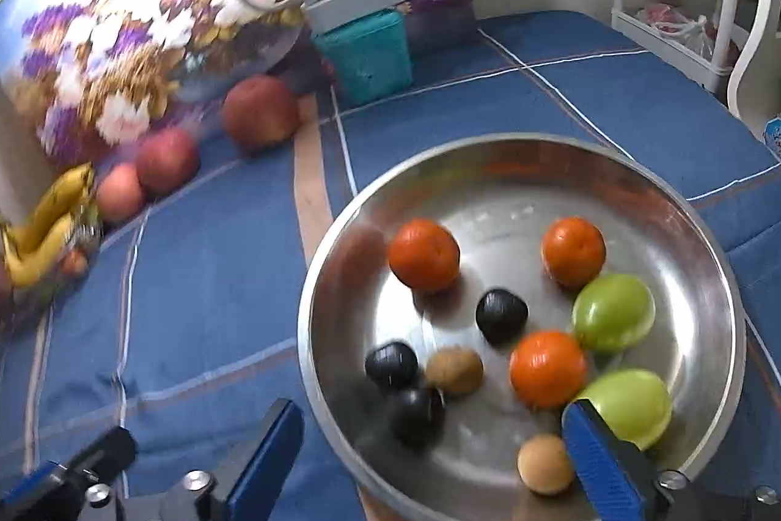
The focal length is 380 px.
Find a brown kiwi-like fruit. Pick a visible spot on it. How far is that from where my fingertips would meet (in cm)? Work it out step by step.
Where the fingertips would meet: pixel (433, 406), depth ≈ 12.9 cm
Brown kiwi-like fruit: pixel (455, 369), depth ≈ 17.6 cm
Ahead = object depth − fingertip depth = 17.6 − 12.9 = 4.7 cm
Right of the fingertips ≈ 1.1 cm
Down from the fingertips ≈ -0.5 cm
Straight-line distance = √(ahead² + right² + down²) = √(4.7² + 1.1² + (-0.5)²) = 4.9 cm
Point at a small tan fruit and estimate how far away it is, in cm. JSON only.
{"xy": [545, 464], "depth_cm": 14.6}
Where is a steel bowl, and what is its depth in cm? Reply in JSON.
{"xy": [493, 151], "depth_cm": 22.8}
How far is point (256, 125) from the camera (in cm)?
29.0
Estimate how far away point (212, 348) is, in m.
0.225
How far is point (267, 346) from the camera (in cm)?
21.8
